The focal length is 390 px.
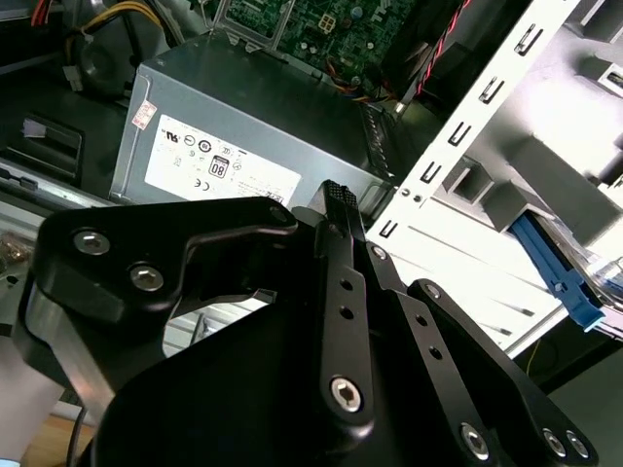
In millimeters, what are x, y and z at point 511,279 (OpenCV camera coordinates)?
(235, 55, 445)

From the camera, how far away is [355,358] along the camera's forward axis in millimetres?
72

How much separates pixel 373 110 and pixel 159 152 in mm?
188

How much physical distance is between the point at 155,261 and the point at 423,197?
0.489 ft

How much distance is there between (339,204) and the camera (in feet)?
0.486

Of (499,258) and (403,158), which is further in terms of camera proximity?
(499,258)

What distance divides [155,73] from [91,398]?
159mm

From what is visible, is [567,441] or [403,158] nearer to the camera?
[567,441]

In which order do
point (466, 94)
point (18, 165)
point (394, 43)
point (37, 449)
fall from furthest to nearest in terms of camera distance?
1. point (37, 449)
2. point (394, 43)
3. point (18, 165)
4. point (466, 94)

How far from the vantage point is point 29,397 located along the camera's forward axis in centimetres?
37.0

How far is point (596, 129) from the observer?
0.337 m

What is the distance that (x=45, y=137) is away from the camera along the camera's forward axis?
20.6 centimetres

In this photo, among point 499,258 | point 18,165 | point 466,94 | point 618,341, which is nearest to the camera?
point 466,94

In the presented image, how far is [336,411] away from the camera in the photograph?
59 mm

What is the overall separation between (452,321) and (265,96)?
16.8cm

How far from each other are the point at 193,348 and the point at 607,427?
203.0cm

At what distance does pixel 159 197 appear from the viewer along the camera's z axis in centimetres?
21.8

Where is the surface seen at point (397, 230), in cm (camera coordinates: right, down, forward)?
(4.7, -0.1, 20.7)

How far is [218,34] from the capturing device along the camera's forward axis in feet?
0.921

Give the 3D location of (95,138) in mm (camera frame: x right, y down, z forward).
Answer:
(-157, -69, 282)

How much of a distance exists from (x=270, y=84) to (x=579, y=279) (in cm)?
25.5

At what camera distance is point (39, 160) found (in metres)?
0.209
